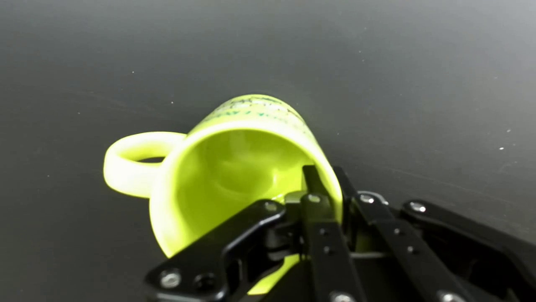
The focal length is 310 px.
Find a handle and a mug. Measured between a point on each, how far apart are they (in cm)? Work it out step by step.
Handle: pixel (129, 174), depth ≈ 15.2 cm
Mug: pixel (231, 165), depth ≈ 21.2 cm
Offset across the image ≈ 4.3 cm
Depth offset = 21.2 - 15.2 = 6.0 cm
Distance = sqrt(offset across the image^2 + depth offset^2) = sqrt(4.3^2 + 6.0^2) = 7.4 cm
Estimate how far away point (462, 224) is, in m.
0.110
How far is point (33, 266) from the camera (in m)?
0.270
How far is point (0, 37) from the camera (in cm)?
21.0
